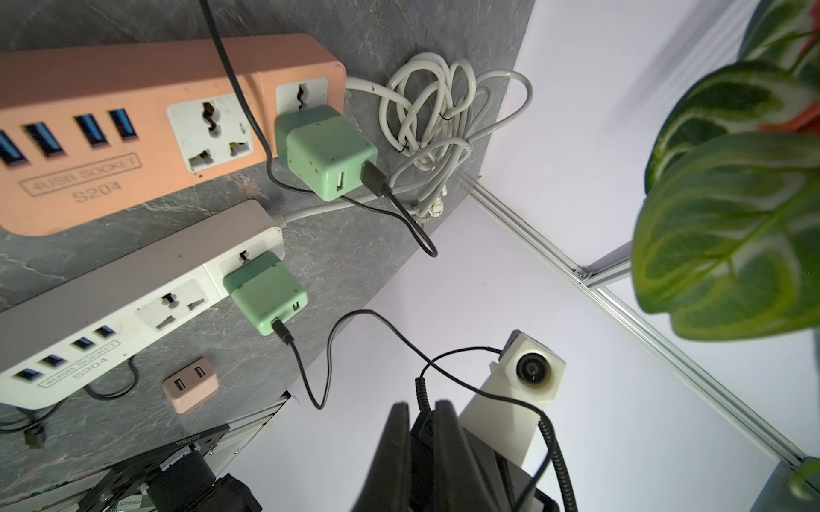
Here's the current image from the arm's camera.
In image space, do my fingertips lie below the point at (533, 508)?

No.

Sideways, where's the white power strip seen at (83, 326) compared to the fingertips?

Left 17.6cm.

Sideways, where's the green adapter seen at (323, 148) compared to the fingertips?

Left 4.9cm.

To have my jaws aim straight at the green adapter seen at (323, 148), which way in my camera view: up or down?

Up.

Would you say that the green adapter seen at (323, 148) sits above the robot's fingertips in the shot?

Yes.

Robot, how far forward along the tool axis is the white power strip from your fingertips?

5.8cm.

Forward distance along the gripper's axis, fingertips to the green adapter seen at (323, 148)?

10.0cm.

